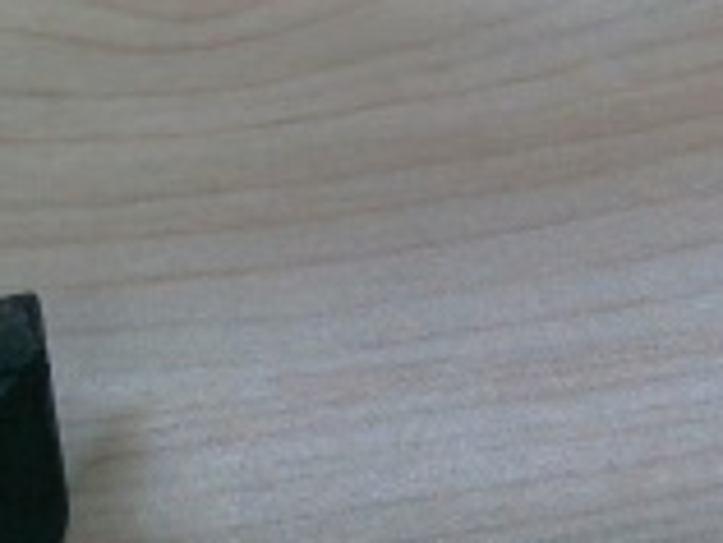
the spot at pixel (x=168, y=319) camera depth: 107 millimetres
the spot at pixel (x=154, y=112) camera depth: 119 millimetres
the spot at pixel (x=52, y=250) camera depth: 112 millimetres
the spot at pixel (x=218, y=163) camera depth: 115 millimetres
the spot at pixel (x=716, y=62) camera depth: 116 millimetres
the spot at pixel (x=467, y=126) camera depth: 115 millimetres
